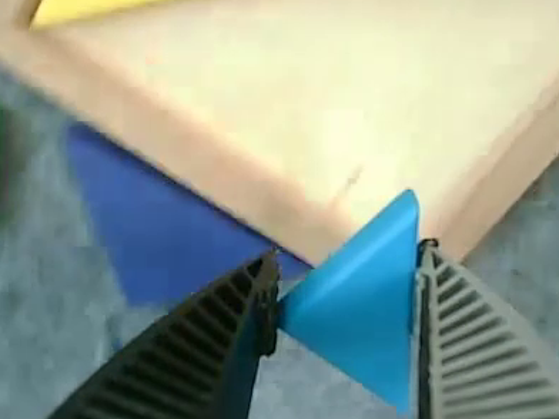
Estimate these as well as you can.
(1) In terms of distance from the camera, does the point at (0, 46) exceed the point at (117, 345)?
Solution: No.
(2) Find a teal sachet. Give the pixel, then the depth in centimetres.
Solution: There isn't a teal sachet in this view.
(3) How far is it from the point at (437, 134) over to the small light blue triangle at pixel (355, 308)? [centimetres] Tell me briefly.
Solution: Around 4.8 cm.
(4) Which is farther away in this picture, the point at (452, 73) or the point at (364, 402)? Tell me briefly.
Solution: the point at (364, 402)
(5) Locate the dark blue triangle and estimate the distance from the camera (centimetres).
Solution: (141, 228), 15.9 cm
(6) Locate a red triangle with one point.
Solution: This image doesn't seem to have a red triangle in it.
